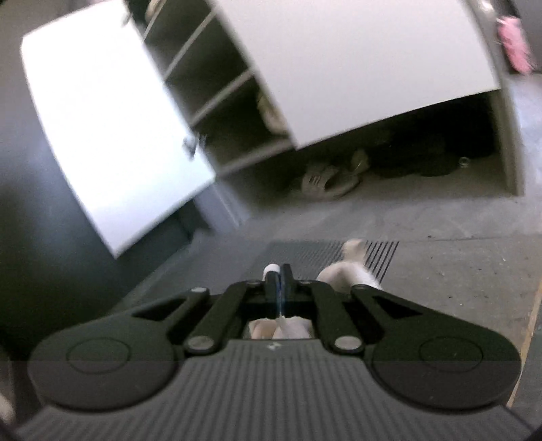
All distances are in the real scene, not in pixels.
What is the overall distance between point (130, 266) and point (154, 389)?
86.9 centimetres

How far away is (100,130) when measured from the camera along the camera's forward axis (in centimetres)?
55.5

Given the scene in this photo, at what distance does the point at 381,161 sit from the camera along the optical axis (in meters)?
0.621

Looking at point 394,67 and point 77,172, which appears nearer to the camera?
point 394,67

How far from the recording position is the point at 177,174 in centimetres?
70.0

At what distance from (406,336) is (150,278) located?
89.4cm

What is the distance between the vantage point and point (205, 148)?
2.491 feet

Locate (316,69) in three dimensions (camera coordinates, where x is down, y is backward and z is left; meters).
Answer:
(-0.240, -0.373, -0.068)

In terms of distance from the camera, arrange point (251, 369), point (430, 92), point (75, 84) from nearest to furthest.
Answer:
point (251, 369) < point (430, 92) < point (75, 84)

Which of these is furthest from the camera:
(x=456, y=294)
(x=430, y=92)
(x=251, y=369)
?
(x=430, y=92)

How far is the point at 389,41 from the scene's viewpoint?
27.9cm

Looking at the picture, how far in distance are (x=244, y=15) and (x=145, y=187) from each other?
0.505 meters

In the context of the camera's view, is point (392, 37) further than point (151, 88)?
No

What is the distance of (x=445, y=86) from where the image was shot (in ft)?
0.882

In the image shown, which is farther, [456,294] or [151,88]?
[151,88]

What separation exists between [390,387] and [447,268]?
1.002 feet

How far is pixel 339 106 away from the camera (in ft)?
1.286

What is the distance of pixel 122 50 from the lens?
0.572m

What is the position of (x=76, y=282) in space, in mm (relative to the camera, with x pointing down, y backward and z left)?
(229, -629, 663)

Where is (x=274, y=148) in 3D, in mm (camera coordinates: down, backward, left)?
(-148, -572, 2)

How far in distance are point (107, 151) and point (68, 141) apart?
125 millimetres

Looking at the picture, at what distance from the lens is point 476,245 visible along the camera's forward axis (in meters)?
0.266

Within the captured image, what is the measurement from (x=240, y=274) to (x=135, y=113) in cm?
54.5
